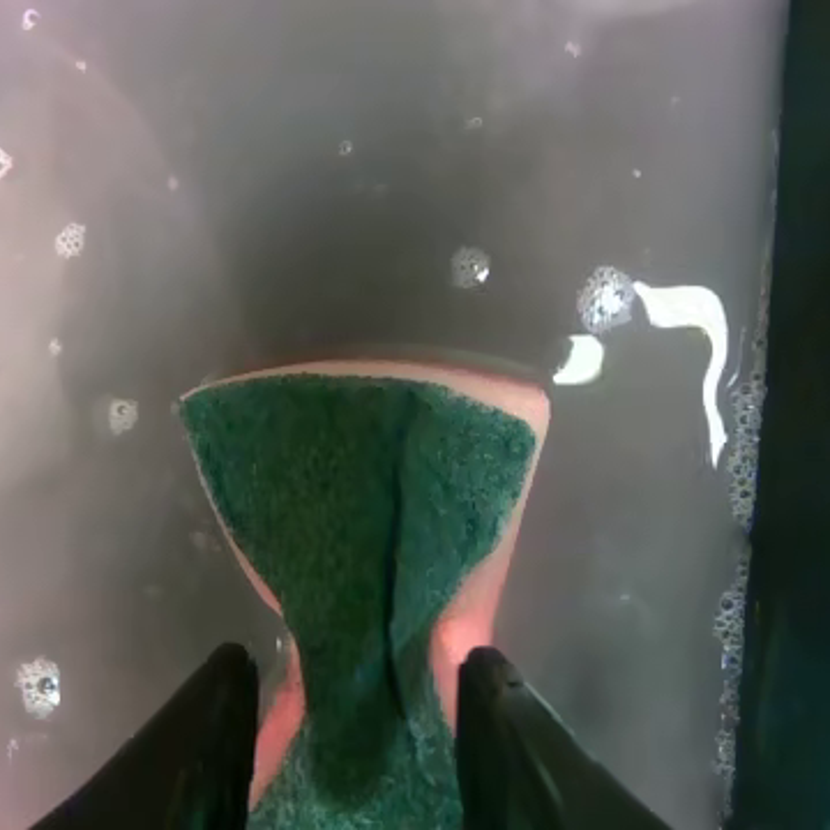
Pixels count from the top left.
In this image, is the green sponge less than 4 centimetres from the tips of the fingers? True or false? True
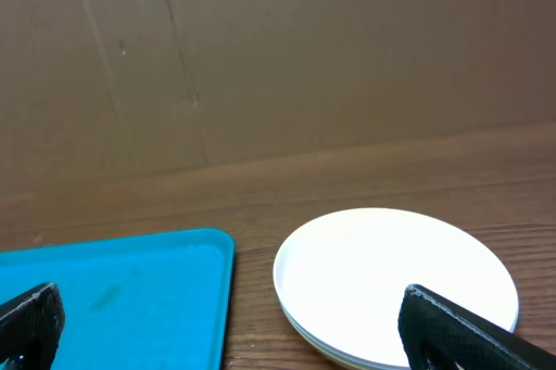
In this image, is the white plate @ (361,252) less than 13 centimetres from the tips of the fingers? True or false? False
